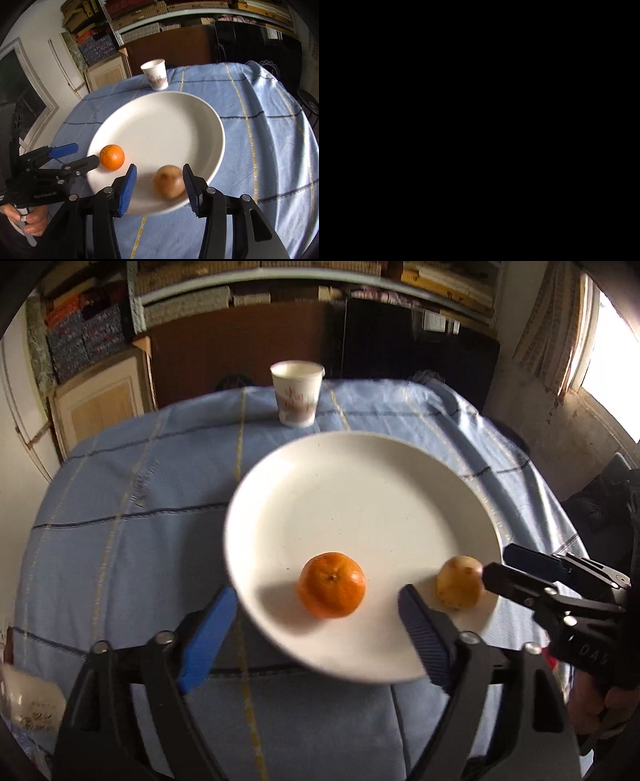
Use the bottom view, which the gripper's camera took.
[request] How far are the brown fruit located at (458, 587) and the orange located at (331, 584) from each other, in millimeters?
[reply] 104 mm
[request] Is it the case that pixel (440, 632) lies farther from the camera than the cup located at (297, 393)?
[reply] Nope
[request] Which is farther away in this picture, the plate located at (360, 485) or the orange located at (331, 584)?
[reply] The plate
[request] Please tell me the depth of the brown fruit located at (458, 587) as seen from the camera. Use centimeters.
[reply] 16.7 cm
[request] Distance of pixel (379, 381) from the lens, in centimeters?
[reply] 44.9 cm
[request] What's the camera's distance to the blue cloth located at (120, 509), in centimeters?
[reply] 23.3 cm
